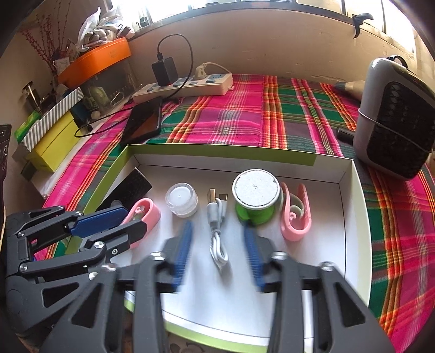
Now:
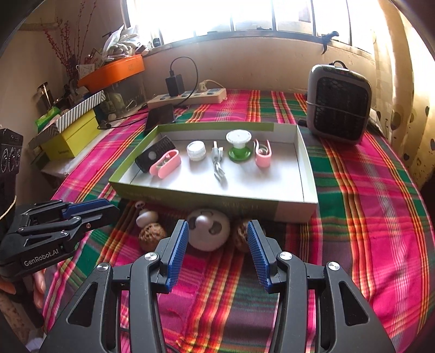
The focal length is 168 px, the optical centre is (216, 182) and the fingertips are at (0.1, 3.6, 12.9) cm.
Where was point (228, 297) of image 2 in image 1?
out of view
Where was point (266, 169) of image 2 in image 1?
[298, 243]
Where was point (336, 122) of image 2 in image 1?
[394, 151]
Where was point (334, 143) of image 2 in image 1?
[384, 178]
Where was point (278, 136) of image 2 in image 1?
[319, 174]
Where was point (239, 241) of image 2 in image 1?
out of view
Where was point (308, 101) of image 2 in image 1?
[362, 112]
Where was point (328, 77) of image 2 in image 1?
[399, 83]
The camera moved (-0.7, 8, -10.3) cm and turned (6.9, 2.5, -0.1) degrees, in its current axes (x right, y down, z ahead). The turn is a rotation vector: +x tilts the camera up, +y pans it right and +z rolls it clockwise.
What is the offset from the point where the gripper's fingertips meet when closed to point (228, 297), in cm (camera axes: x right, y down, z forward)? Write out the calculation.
In image 1: out of view, so can't triangulate
Depth ≈ 11.5 cm
Right of the camera ≈ 1.0 cm
Down from the camera ≈ 9.5 cm
From the fingertips = (right, down, depth) − fingertips = (1.0, 9.5, 11.5) − (0.1, 3.6, 12.9) = (0.9, 5.9, -1.4) cm
Between the fingers? no
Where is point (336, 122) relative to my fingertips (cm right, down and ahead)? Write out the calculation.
In image 1: (394, 151)
Lens distortion: too large to triangulate
Depth ≈ 21.1 cm
Right of the camera ≈ 20.0 cm
Down from the camera ≈ -9.9 cm
From the fingertips = (right, down, depth) − fingertips = (20.0, -9.9, 21.1) − (0.1, 3.6, 12.9) = (19.9, -13.5, 8.2) cm
Between the fingers? no
